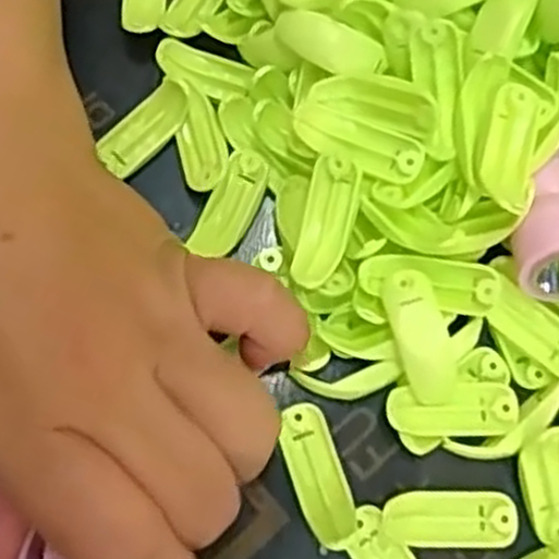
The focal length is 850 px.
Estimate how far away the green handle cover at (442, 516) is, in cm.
25.4
